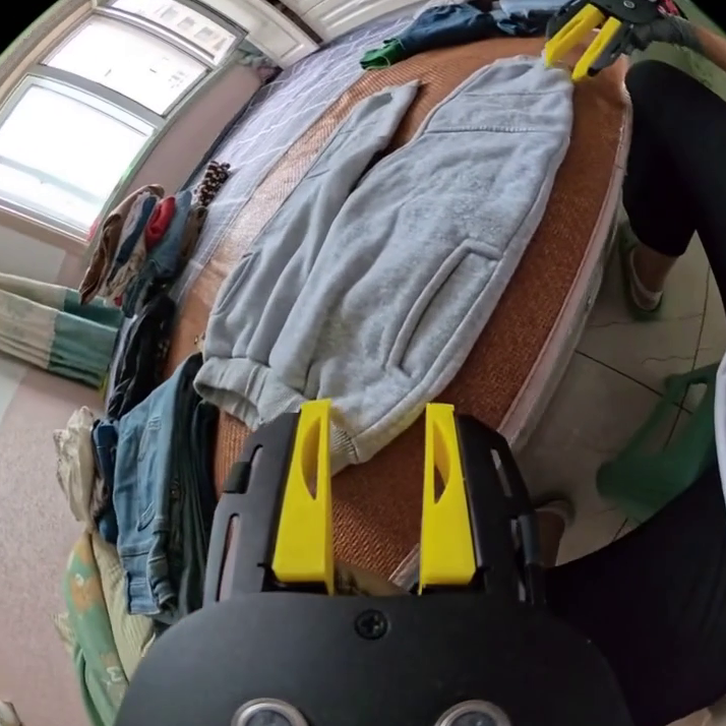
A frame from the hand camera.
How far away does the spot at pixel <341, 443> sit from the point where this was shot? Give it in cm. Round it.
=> The camera is 26 cm from the spot at pixel <341, 443>.
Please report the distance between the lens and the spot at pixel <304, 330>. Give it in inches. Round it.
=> I'd say 12 in.
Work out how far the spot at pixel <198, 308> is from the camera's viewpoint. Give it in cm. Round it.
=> Maybe 70 cm.
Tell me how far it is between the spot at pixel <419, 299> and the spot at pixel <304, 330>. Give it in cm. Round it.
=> Looks like 13 cm.
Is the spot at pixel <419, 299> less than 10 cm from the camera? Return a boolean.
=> False
